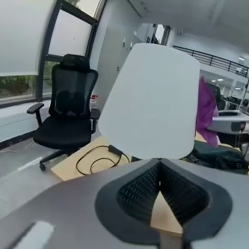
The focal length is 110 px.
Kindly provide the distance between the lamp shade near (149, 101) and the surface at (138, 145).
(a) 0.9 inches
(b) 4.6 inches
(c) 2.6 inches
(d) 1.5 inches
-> c
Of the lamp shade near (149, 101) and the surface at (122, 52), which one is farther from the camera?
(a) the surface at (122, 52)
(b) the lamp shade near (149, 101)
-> a
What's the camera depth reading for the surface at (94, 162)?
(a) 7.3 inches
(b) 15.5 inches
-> b
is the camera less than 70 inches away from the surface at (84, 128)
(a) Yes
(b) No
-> a
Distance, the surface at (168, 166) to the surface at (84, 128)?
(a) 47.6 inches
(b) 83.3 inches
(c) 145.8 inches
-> a
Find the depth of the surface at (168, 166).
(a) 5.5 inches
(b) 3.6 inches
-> b
